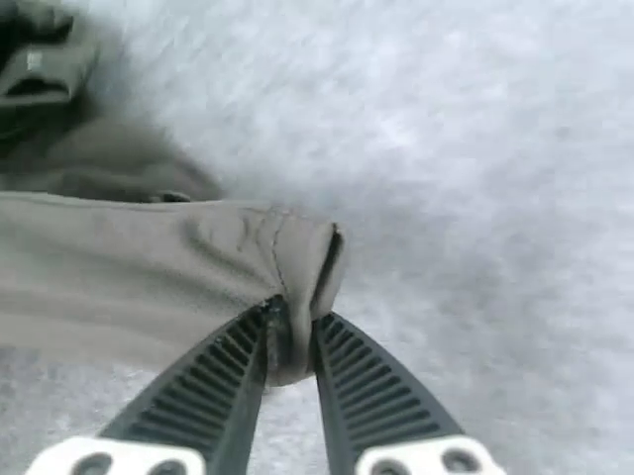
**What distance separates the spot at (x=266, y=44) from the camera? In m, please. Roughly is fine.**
0.22 m

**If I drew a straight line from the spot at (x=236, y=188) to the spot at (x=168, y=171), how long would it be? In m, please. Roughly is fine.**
0.04 m

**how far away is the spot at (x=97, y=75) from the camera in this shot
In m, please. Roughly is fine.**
0.21 m

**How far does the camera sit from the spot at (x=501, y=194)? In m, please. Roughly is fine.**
0.24 m

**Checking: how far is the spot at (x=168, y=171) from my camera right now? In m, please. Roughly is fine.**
0.19 m

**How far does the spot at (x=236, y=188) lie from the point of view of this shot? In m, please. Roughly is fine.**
0.22 m

